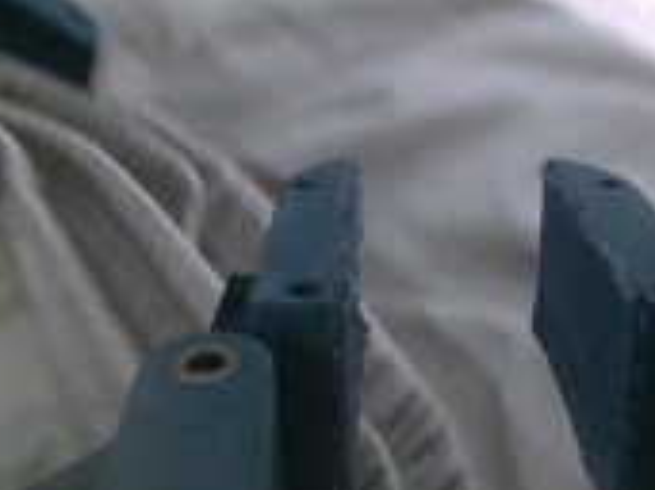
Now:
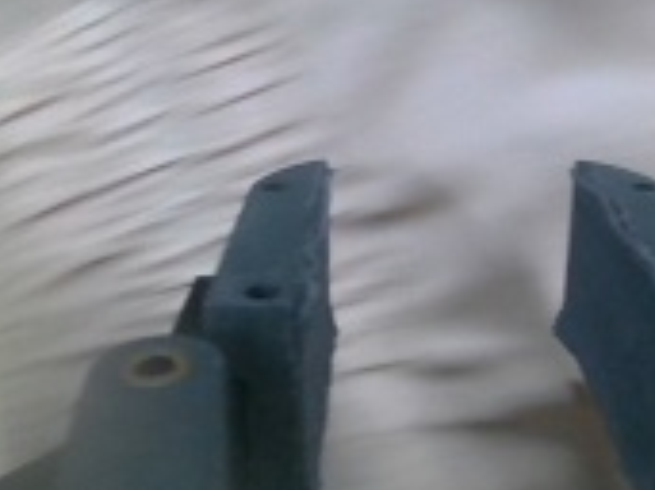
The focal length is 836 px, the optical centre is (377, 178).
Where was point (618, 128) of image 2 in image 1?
hidden
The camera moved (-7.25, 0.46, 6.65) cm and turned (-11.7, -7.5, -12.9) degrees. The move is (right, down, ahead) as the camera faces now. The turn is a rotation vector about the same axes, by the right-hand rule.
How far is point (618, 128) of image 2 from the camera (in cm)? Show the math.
Same point in image 1: hidden, so can't triangulate
Depth by eye ~ 16.5 cm
